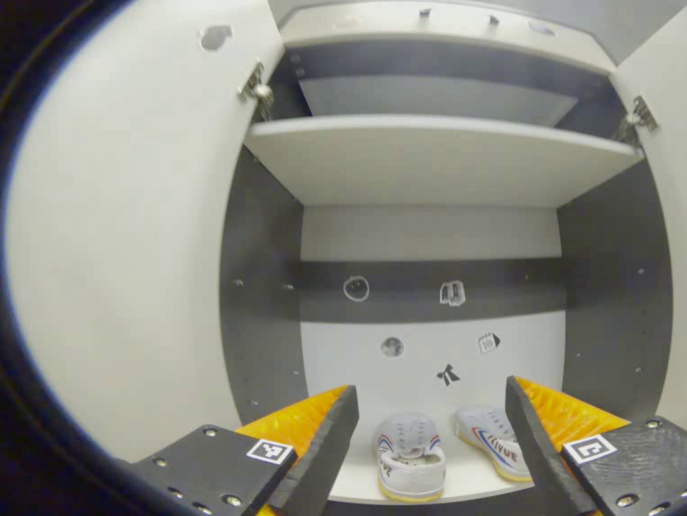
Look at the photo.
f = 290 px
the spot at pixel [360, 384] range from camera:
464 mm
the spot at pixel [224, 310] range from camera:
288 mm
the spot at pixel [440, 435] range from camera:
398 mm
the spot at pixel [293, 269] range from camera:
494 mm
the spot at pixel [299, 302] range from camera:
507 mm
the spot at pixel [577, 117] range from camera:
315 mm
